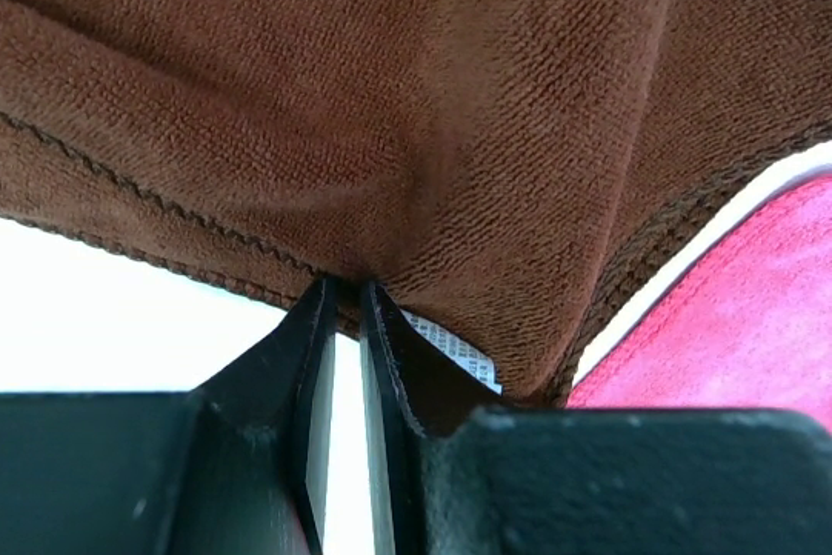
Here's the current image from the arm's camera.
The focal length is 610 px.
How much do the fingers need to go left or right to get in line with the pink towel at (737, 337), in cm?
My estimate is 11.2 cm to the right.
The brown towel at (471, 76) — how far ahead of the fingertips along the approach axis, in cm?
0.5 cm ahead.
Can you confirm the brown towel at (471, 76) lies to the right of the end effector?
Yes.
